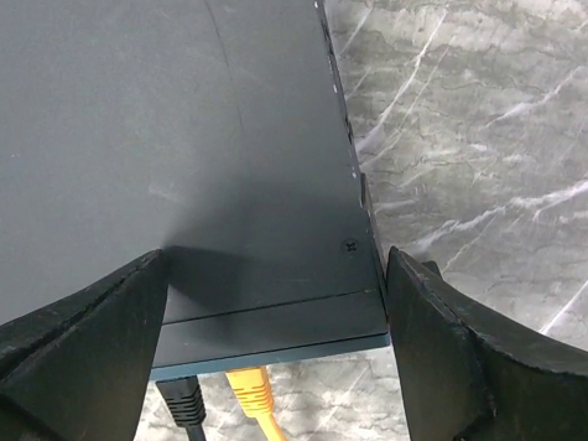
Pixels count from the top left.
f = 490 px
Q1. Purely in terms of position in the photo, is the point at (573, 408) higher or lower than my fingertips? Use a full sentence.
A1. In the photo, the point at (573, 408) appears lower than the fingertips.

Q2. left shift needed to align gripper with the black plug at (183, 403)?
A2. Yes.

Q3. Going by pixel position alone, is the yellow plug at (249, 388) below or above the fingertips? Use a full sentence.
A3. The yellow plug at (249, 388) appears below the fingertips in the photo.

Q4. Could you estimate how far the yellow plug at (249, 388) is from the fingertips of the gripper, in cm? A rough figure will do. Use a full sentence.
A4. The distance separating the yellow plug at (249, 388) from the fingertips is 6 cm.

